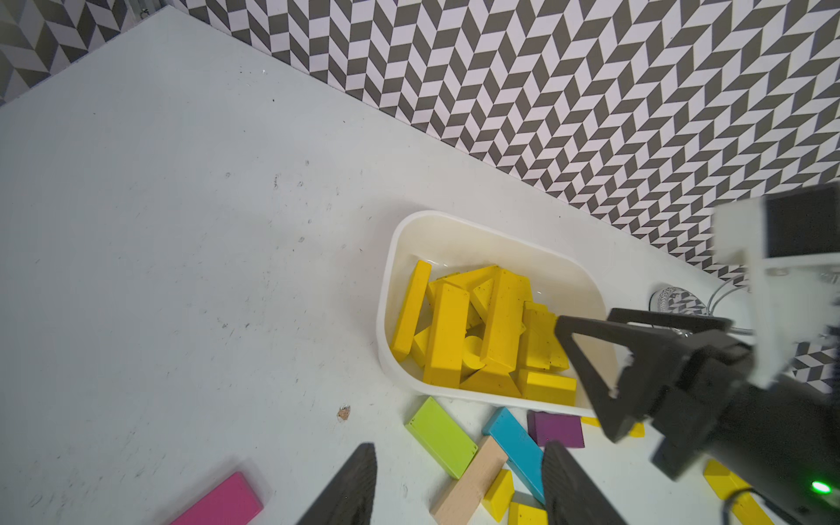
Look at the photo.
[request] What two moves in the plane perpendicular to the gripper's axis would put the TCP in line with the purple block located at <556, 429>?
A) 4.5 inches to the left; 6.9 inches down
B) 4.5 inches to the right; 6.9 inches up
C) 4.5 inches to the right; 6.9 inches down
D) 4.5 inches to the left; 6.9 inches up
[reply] C)
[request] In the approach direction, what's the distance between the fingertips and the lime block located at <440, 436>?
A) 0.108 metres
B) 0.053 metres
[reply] A)
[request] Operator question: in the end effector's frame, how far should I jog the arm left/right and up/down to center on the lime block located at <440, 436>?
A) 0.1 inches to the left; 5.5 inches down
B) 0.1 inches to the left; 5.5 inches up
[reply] A)
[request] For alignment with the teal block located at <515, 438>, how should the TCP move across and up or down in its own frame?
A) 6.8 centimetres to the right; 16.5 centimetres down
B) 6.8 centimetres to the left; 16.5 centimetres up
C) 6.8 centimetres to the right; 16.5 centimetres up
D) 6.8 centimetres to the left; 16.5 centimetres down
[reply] A)
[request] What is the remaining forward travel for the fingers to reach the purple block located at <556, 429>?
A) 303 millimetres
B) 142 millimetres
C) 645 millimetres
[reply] B)
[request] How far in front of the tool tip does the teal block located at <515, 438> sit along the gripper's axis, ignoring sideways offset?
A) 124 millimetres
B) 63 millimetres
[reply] A)
